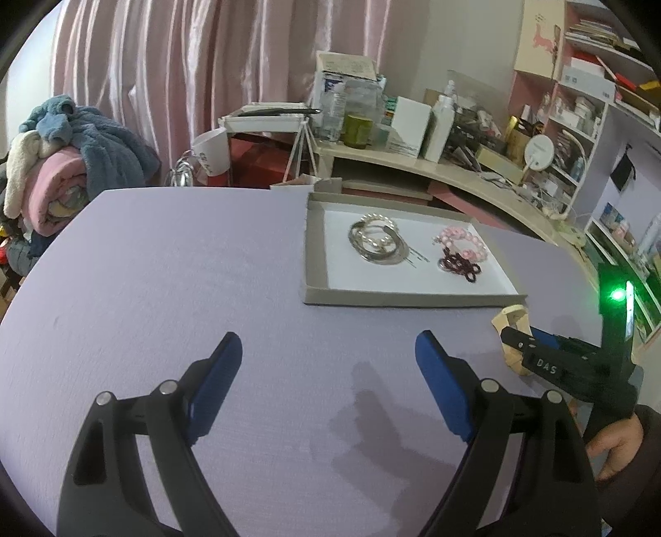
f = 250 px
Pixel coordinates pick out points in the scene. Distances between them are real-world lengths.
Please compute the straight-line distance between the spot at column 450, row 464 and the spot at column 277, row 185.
664 mm
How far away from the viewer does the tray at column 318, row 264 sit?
290 mm
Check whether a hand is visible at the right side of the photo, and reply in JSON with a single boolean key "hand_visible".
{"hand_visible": true}
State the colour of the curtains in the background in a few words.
Light pink
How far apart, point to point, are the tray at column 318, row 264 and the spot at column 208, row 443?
216 mm
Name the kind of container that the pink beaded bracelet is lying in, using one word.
Tray
